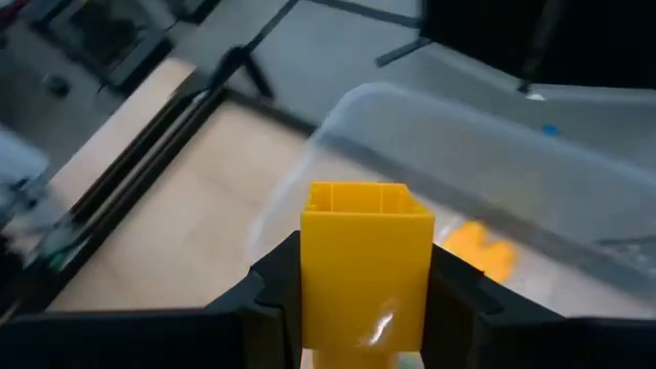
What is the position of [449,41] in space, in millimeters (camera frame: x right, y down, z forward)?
(541, -658, 1504)

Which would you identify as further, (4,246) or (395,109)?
(4,246)

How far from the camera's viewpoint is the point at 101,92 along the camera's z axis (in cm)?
205.0

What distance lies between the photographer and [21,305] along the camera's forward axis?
41.9 cm

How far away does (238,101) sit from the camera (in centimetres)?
52.5

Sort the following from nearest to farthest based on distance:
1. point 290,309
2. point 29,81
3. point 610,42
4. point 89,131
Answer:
point 290,309
point 610,42
point 89,131
point 29,81

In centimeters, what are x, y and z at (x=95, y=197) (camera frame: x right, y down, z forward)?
(-35.8, 1.6, 50.5)

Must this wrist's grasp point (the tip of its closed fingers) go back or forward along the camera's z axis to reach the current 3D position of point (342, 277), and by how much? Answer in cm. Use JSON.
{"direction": "back", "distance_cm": 2.7}

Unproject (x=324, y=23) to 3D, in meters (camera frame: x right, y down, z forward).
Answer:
(-0.033, -0.926, 1.882)

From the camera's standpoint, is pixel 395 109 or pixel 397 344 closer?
pixel 397 344

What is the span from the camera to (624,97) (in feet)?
4.20

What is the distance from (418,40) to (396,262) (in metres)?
1.78

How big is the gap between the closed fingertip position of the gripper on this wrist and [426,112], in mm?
205

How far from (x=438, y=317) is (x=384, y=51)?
5.771 ft

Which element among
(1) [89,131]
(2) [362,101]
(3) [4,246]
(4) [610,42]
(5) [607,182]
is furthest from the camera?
(1) [89,131]

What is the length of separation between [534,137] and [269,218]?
1.011 feet

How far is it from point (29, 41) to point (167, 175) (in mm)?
3102

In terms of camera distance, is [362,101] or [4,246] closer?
[362,101]

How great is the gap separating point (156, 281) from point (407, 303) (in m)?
0.44

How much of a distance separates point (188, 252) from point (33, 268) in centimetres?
19.4

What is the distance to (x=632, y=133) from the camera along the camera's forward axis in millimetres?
1218

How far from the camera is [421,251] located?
0.267ft

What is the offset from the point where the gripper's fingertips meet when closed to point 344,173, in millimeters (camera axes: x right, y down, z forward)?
(9, -35, 327)

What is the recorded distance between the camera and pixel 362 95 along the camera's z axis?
29.7 cm

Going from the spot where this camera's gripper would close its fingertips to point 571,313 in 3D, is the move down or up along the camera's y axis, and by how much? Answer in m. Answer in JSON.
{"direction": "down", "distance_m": 0.101}

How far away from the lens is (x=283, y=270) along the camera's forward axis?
75 millimetres

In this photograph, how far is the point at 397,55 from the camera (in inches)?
64.61
